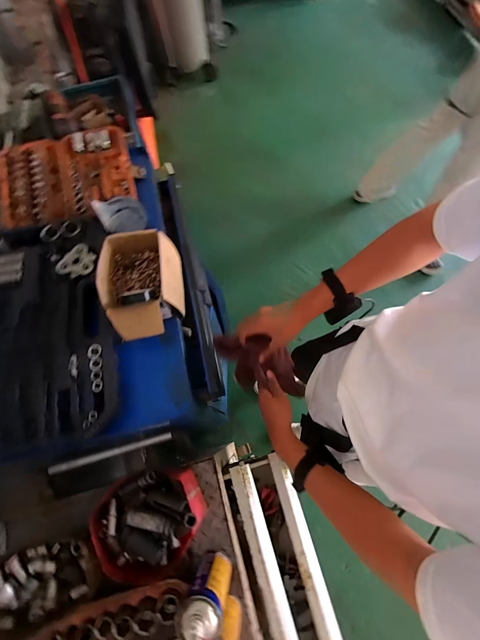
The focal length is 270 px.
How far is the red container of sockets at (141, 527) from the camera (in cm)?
52.9
